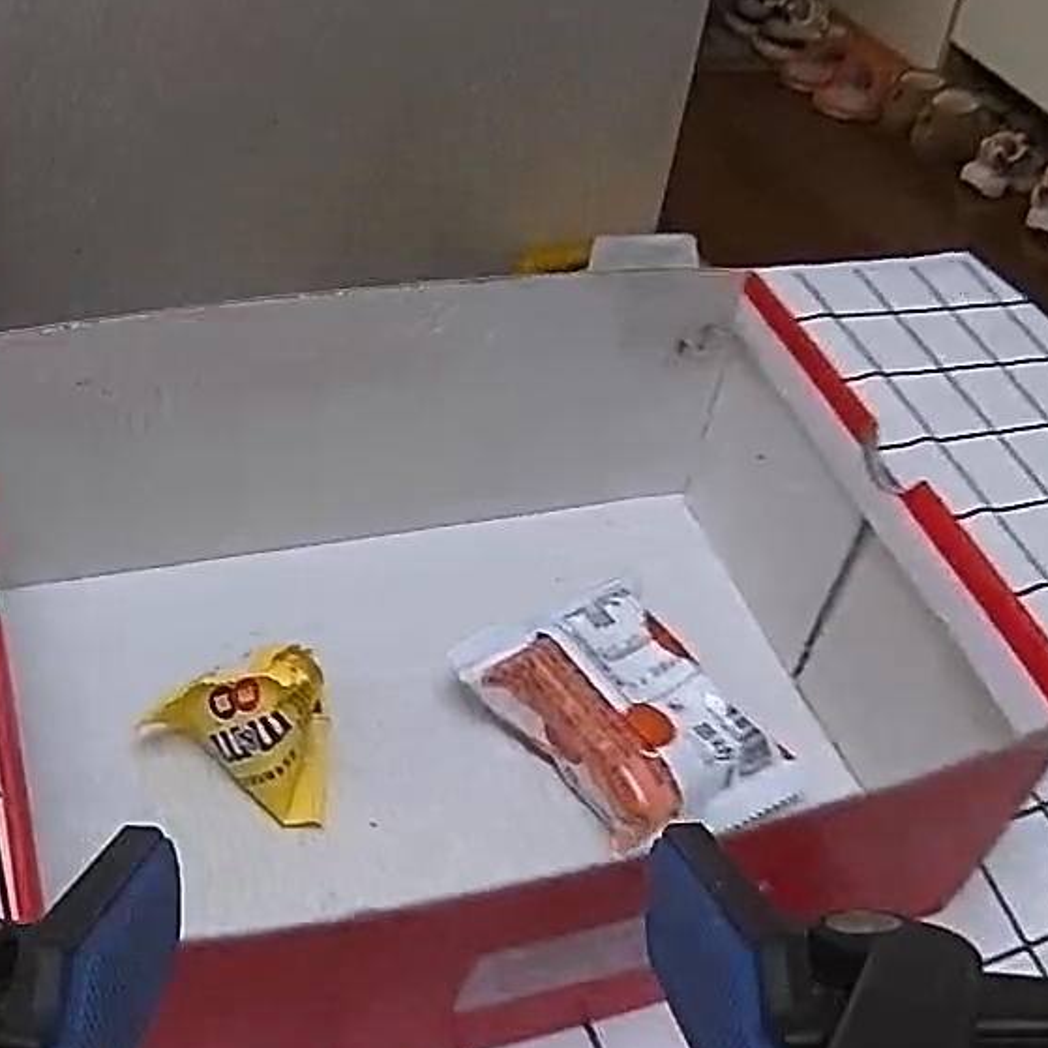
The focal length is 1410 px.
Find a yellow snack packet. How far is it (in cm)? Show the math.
Position in the image: (257, 732)
Opposite edges: (228, 776), (312, 654)
Span in pixels = √((312 − 228)² + (776 − 654)²) = 148 px
Physical span ≈ 4.5 cm
Depth = focal length × physical span ÷ span in pixels = 1410 × 4.5 ÷ 148 = 42.9 cm
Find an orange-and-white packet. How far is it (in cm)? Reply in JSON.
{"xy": [619, 713], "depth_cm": 42.0}
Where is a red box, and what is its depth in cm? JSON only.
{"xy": [544, 962], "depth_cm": 32.4}
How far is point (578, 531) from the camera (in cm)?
52.2
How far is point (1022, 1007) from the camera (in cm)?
9.1
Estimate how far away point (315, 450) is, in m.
0.47
